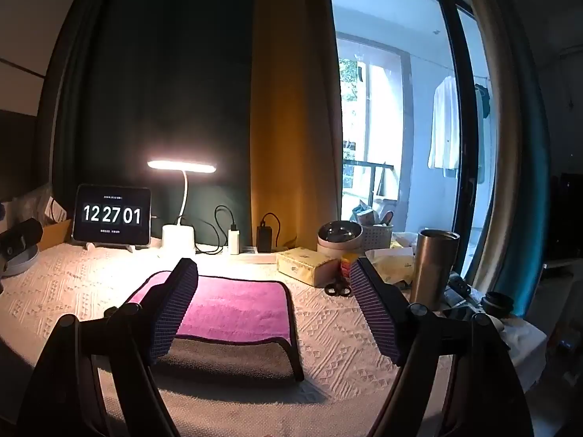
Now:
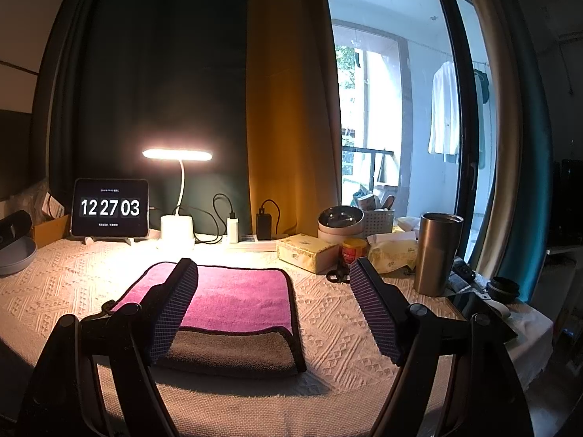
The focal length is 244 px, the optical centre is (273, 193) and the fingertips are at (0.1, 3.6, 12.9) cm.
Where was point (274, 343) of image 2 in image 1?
[273, 353]
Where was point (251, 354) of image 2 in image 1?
[251, 363]
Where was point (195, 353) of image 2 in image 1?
[197, 361]
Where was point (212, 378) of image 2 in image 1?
[213, 385]
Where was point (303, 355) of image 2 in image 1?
[301, 364]
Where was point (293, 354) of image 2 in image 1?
[292, 364]
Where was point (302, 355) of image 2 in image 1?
[300, 365]
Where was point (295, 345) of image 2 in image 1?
[293, 355]
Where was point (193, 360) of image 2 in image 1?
[195, 367]
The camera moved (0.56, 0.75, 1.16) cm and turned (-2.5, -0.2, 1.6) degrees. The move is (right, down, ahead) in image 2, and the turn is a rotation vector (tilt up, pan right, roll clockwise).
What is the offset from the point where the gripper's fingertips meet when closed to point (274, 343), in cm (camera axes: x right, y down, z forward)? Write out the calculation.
Match in image 1: (273, 353)
Lens distortion: too large to triangulate
Depth ≈ 27.0 cm
Right of the camera ≈ 0.1 cm
Down from the camera ≈ 19.1 cm
From the fingertips = (right, down, depth) - fingertips = (0.1, 19.1, 27.0) - (0.1, 3.6, 12.9) = (0.0, 15.5, 14.1) cm
Between the fingers? no
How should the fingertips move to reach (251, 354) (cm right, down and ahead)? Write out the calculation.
Match in image 1: (251, 363)
Lens distortion: too large to triangulate
Depth ≈ 24.7 cm
Right of the camera ≈ -2.7 cm
Down from the camera ≈ 19.3 cm
From the fingertips = (right, down, depth) - fingertips = (-2.7, 19.3, 24.7) - (0.1, 3.6, 12.9) = (-2.8, 15.7, 11.8) cm
Between the fingers? no
